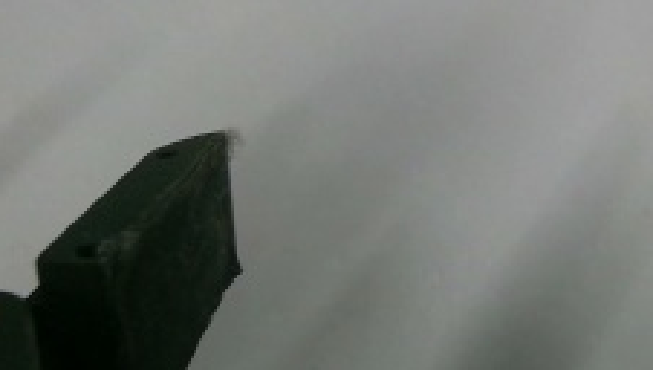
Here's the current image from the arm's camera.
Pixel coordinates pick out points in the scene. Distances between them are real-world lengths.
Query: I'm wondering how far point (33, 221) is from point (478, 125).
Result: around 3.9 in
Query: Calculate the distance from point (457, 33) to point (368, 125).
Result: around 1.4 in
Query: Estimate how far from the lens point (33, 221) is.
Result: around 5.7 in
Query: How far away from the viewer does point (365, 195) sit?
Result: around 5.5 in
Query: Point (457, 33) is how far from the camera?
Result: around 6.0 in
